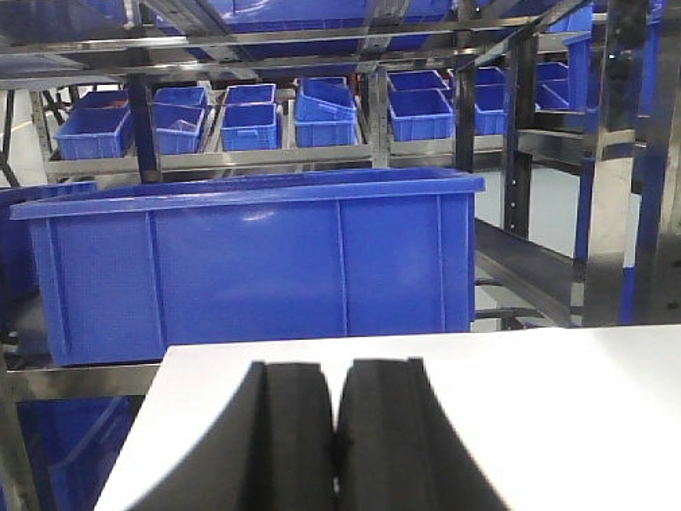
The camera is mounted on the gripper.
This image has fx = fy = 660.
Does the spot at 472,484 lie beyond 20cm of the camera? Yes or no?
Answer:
No.
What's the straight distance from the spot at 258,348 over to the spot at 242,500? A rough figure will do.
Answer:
52cm.
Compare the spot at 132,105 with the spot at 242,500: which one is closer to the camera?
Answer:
The spot at 242,500.
